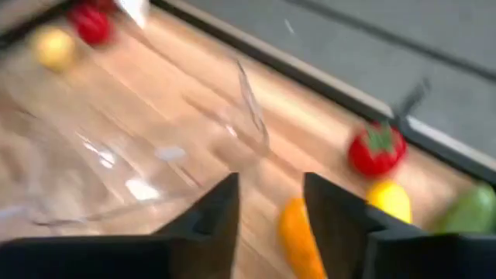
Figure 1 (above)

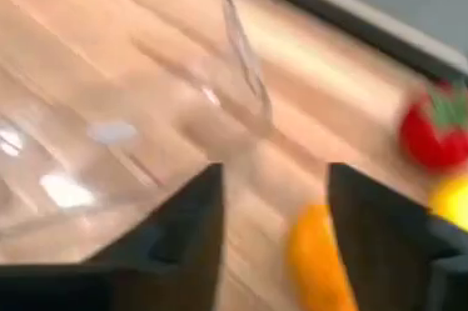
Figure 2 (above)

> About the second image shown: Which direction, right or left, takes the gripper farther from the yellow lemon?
Left
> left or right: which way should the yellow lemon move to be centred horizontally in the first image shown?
Left
